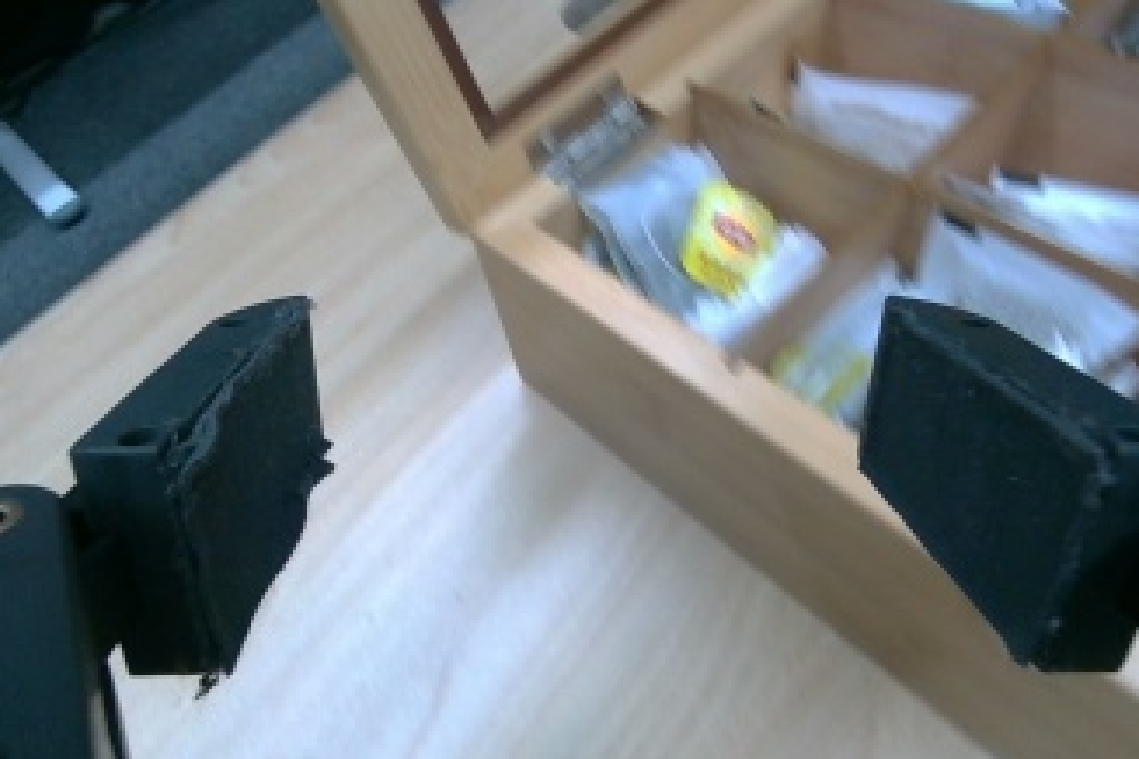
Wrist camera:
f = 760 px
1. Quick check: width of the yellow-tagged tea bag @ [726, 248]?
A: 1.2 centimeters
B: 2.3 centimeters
B
